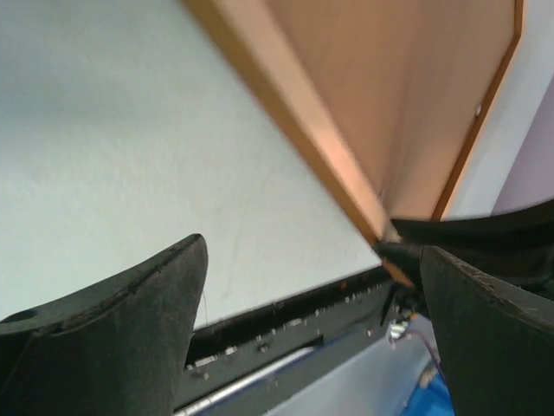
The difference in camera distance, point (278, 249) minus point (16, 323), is 0.226 meters.
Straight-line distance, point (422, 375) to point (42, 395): 1.064 meters.
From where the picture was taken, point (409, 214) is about 0.328 meters away.
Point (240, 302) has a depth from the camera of 0.301 meters.
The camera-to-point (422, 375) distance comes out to 0.950 meters.
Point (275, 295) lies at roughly 0.332 meters from the camera.
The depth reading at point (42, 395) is 0.068 meters.
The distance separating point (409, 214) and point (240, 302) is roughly 0.166 meters.
